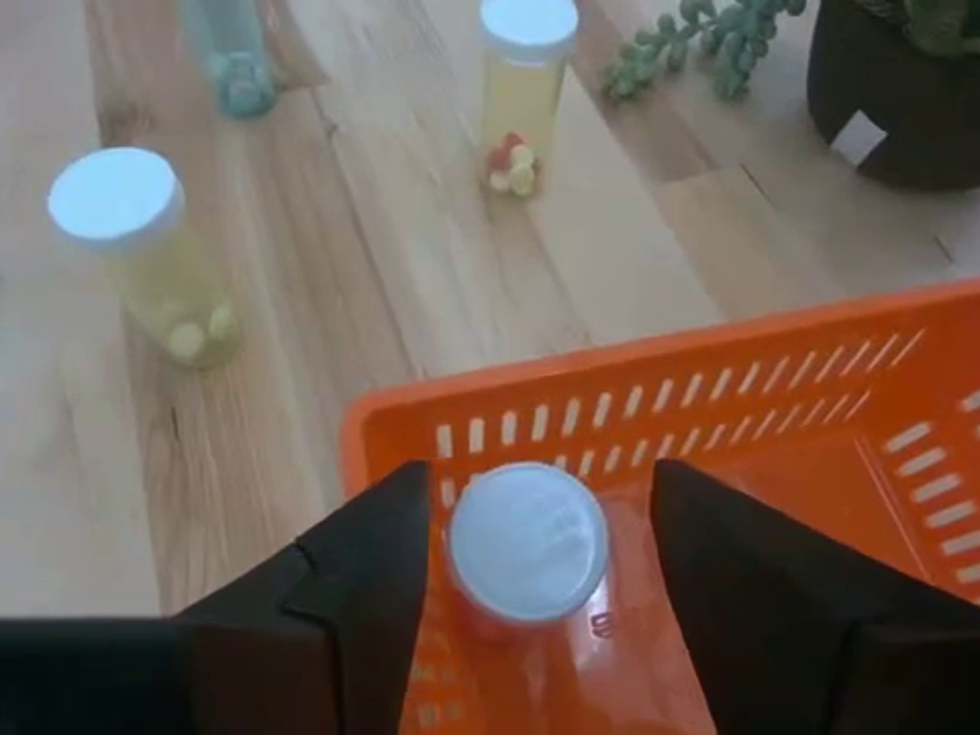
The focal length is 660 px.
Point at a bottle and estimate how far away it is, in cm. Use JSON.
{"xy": [117, 205], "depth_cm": 14.0}
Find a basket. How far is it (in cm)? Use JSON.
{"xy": [911, 415], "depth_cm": 17.1}
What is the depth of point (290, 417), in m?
0.185
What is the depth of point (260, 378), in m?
0.190
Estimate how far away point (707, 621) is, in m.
0.085
